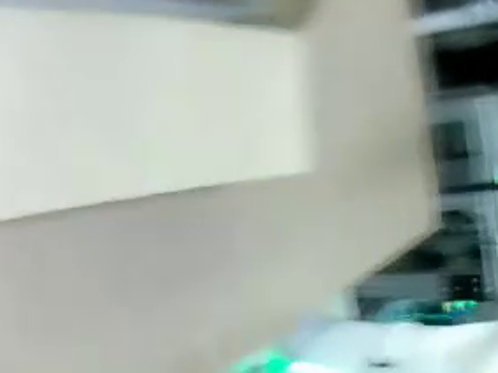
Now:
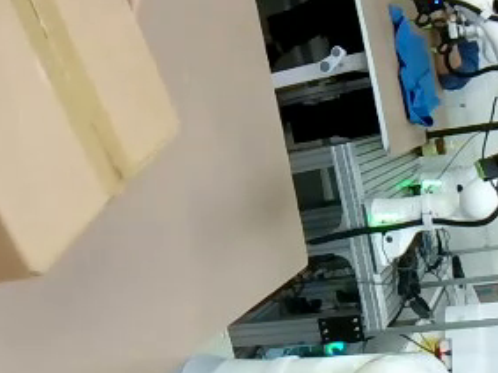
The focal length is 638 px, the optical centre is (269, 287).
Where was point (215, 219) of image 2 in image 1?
[339, 177]
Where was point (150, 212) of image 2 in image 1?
hidden
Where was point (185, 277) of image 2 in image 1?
[302, 237]
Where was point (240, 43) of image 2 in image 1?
out of view
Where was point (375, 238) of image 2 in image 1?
out of view
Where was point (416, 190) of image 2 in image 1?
out of view
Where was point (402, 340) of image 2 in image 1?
out of view
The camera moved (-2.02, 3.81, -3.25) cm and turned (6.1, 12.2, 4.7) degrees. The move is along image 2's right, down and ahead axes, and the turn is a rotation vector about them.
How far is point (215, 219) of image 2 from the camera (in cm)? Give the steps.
Same point in image 1: (339, 177)
Lens distortion: small
Without the rotation = (339, 177) rotated by (-6.1, -12.2, -4.7) degrees = (196, 246)
Disparity in y = 246 - 219 = 27 px
Pixels from centre = 246 - 287 = -41 px
Depth = (focal length × move down - pixels from centre × move ahead) / disparity = (638 × 3.81 - (-41) × (-3.25)) / 27 = (2430.78 - 133.25) / 27 = 2297.53 / 27 = 85.1 cm
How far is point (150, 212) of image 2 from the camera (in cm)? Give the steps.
Same point in image 1: hidden, so can't triangulate
Depth by eye ≈ 73.1 cm
